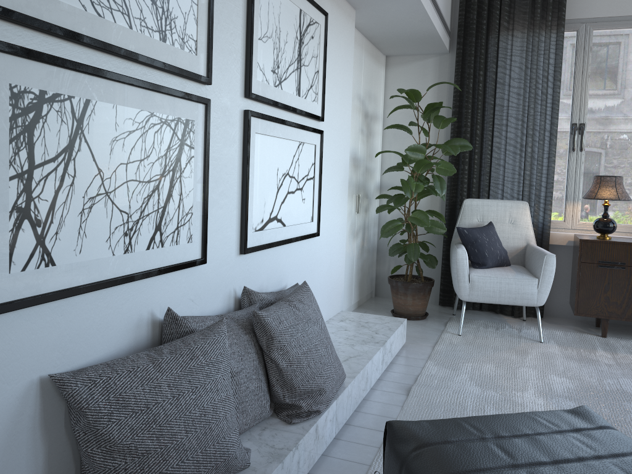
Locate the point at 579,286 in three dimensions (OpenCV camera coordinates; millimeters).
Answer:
(1639, 441, 3397)

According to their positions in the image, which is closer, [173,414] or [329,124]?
[173,414]

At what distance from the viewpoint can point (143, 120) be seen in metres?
1.43

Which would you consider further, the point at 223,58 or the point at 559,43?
the point at 559,43

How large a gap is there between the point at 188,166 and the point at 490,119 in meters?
2.82

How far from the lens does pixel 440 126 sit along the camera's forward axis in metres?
3.41

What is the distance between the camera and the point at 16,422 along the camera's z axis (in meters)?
1.13

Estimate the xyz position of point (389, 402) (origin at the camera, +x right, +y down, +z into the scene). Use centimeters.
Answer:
(31, 78, 229)

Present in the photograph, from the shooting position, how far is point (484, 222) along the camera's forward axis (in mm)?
3755

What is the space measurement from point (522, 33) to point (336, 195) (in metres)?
1.90

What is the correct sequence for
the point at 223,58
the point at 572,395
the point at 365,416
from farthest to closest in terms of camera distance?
the point at 572,395 → the point at 365,416 → the point at 223,58

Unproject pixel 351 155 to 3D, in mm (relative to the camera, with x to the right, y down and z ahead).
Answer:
(232, -387, 3570)

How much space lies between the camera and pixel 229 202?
6.24ft

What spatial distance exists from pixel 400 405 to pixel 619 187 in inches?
82.6

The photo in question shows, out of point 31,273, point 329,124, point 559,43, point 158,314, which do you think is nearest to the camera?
point 31,273

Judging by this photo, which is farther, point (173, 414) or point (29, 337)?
point (173, 414)

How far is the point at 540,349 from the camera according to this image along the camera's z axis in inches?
122

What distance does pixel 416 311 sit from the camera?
144 inches

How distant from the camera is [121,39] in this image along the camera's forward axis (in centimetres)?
133

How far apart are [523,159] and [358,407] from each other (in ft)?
7.66

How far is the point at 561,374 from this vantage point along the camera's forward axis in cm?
268

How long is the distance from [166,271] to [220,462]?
0.53m

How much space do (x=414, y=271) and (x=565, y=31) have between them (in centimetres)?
202
